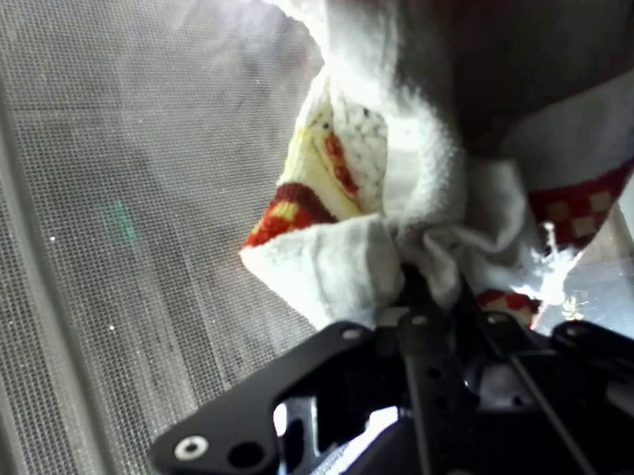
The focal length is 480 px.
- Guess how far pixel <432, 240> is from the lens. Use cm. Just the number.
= 15.3
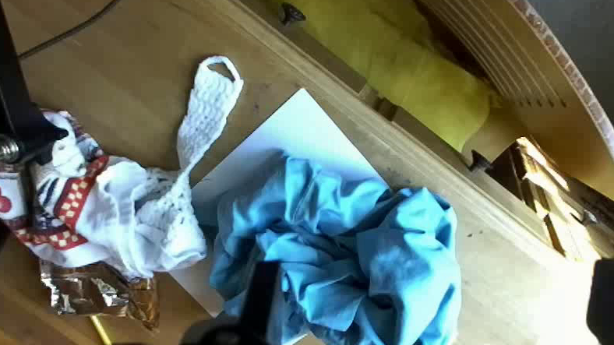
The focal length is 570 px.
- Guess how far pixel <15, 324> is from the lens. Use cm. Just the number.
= 74.4
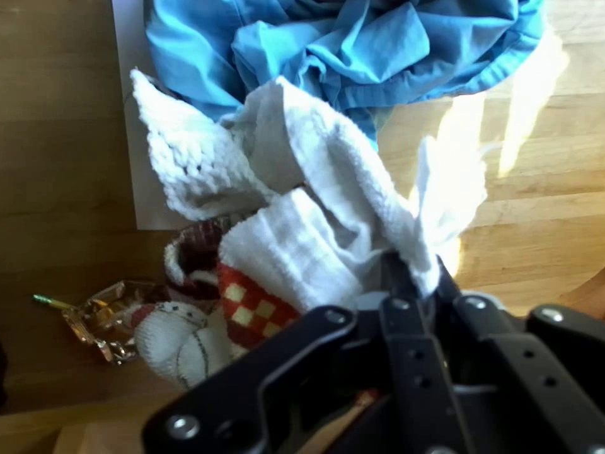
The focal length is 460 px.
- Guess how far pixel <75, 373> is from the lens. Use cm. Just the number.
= 52.5
